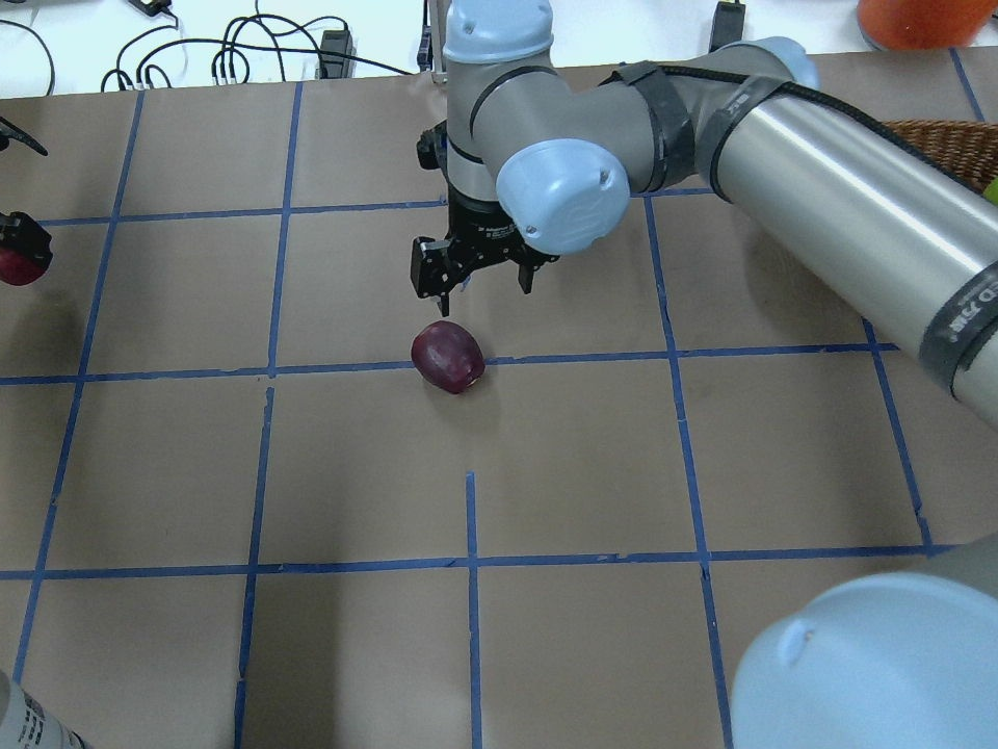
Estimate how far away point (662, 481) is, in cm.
80.9
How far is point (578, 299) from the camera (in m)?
0.911
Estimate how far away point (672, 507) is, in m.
0.800
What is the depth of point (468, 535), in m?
0.797
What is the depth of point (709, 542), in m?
0.780
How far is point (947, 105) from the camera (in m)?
0.996
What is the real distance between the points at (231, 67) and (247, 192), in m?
0.307
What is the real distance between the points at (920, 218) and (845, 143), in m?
0.068
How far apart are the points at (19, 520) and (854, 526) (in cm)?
92.8
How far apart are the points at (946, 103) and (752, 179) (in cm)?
79.9
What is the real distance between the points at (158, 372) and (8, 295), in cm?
24.6
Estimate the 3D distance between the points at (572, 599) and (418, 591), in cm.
16.3
